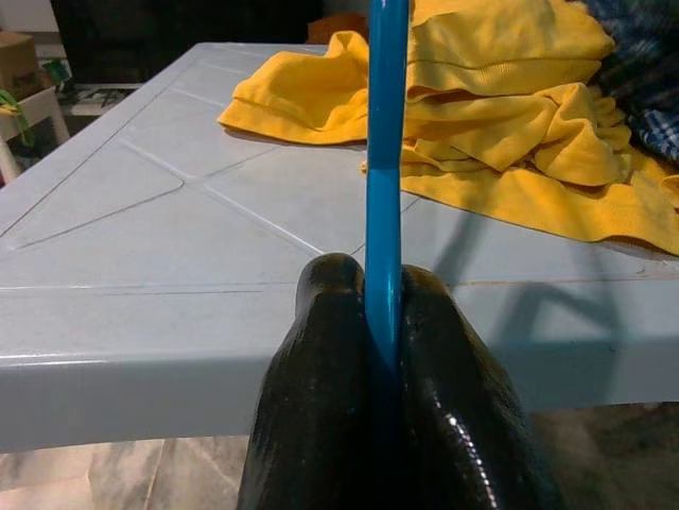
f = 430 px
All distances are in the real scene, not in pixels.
**Question:** Please estimate how far the spot at pixel x=527, y=283 lies from the spot at pixel x=190, y=325.
**Answer:** They're about 0.127 metres apart.

**Question:** Please estimate how far the spot at pixel x=471, y=252 lies from the spot at pixel x=256, y=111.
**Answer:** They're about 0.189 metres apart.

**Question:** Please estimate how far the spot at pixel x=390, y=272 lies from the spot at pixel x=498, y=100.
**Answer:** They're about 0.208 metres apart.

